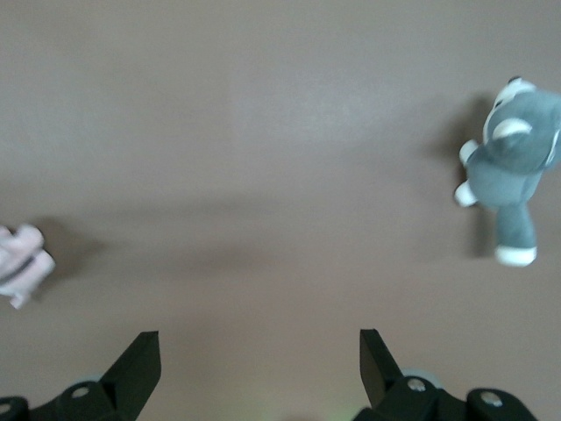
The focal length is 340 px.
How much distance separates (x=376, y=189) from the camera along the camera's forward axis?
0.602 metres

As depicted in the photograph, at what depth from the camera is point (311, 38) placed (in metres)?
0.555

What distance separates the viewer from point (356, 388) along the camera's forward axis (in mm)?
678

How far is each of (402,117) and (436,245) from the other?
23.9 cm

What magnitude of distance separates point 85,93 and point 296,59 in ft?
1.192

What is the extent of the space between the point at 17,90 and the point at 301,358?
70.1cm

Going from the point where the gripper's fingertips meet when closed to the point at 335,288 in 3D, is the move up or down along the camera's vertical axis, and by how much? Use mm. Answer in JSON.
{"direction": "down", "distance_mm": 85}

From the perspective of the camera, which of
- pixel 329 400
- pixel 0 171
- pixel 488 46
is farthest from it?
pixel 329 400

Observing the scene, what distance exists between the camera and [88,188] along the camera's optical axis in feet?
1.981

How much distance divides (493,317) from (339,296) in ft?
0.988

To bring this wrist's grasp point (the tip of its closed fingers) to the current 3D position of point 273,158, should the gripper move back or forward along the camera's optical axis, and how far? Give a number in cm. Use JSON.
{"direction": "forward", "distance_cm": 42.9}

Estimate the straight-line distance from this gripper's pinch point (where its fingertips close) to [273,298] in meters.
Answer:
0.490

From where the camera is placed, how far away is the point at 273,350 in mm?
663

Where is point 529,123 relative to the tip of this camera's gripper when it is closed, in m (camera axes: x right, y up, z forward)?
(0.330, 0.174, 0.270)

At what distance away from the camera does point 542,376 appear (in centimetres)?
67.0

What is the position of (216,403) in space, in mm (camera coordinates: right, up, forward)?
(-134, -391, 686)

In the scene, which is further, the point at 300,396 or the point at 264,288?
the point at 300,396

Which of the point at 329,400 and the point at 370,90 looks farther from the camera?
the point at 329,400

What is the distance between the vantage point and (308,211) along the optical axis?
0.610 metres

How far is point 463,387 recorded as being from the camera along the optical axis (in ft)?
2.215

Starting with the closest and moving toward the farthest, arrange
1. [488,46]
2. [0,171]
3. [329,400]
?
[488,46]
[0,171]
[329,400]

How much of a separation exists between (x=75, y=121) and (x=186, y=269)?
323 mm

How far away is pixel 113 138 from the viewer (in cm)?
58.7

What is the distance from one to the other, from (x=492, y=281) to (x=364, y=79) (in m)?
0.443

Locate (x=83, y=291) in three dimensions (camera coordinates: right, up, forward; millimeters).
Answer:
(-379, -152, 641)

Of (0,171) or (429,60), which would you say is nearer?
(429,60)

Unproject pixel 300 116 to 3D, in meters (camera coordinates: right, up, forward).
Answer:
(0.030, 0.163, 0.579)
